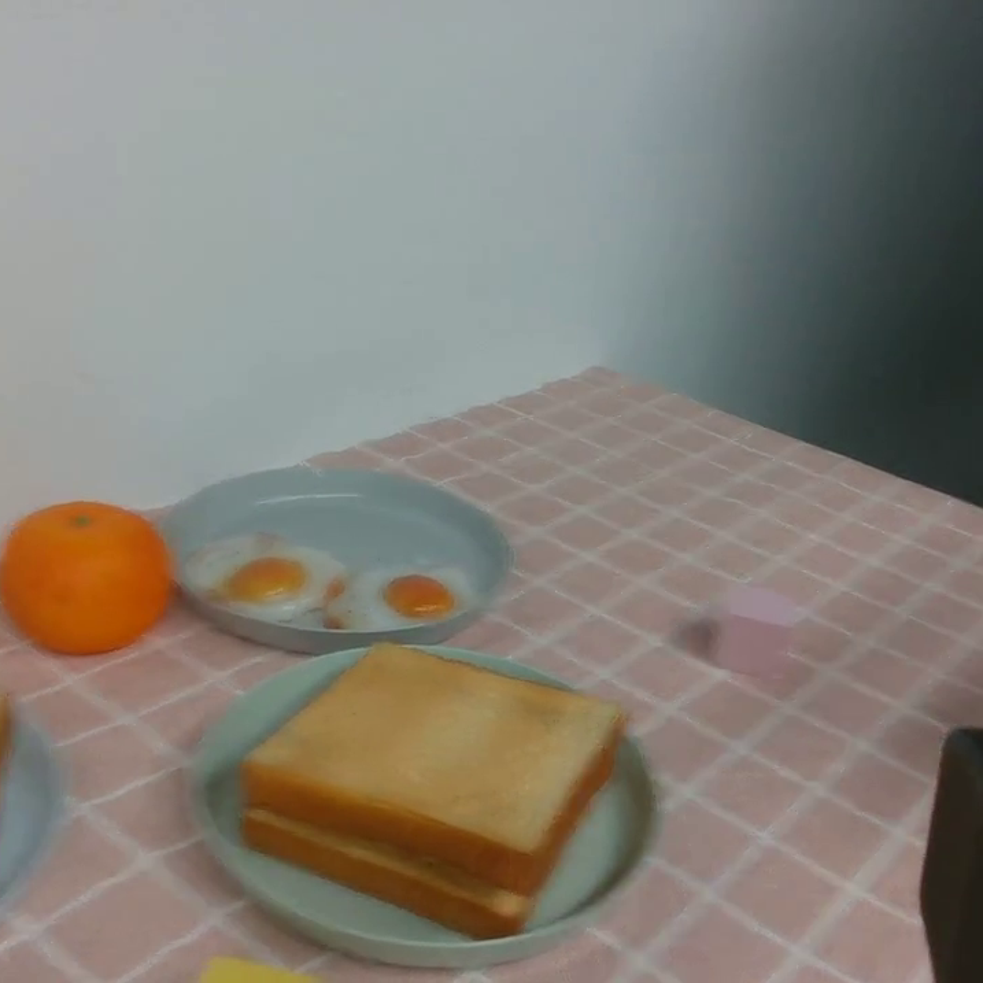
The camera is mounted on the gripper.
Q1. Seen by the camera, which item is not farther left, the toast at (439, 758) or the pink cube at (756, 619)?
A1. the pink cube

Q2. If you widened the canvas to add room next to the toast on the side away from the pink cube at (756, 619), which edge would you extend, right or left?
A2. left

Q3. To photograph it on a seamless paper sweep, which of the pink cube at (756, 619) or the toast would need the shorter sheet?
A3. the pink cube

